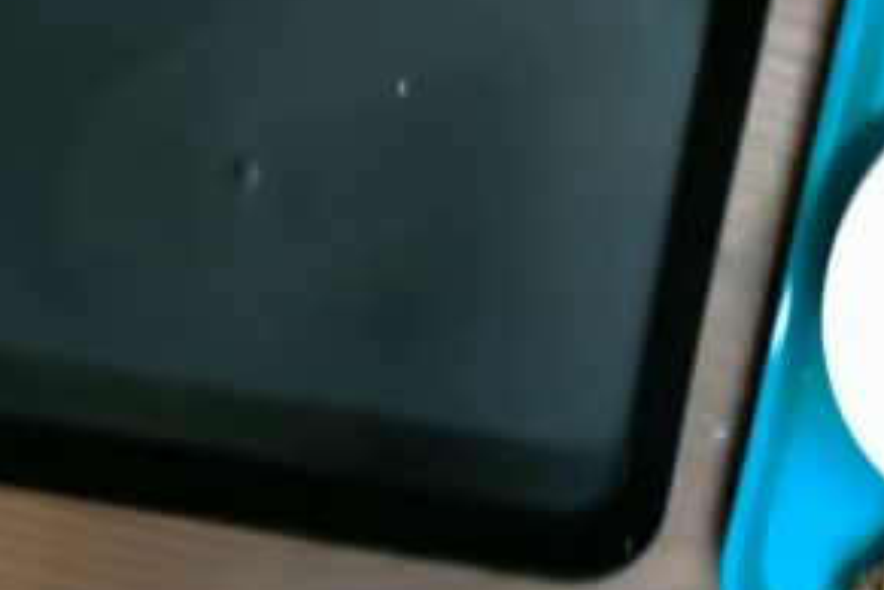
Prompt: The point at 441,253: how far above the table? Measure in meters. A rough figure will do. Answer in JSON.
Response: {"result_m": 0.00}

